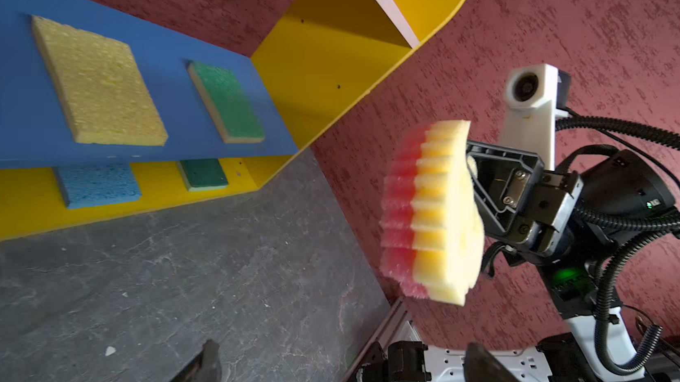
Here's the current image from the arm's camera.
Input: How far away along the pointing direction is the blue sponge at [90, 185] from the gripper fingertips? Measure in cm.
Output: 25.6
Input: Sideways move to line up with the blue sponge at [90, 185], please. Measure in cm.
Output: 30.8 to the left
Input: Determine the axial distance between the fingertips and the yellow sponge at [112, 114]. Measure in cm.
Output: 21.4
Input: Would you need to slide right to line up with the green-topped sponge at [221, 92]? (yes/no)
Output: No.
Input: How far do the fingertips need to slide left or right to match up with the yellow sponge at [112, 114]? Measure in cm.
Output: 21.8 to the left
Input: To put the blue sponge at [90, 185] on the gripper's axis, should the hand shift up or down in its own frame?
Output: down
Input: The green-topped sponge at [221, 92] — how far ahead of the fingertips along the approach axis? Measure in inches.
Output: 14.2
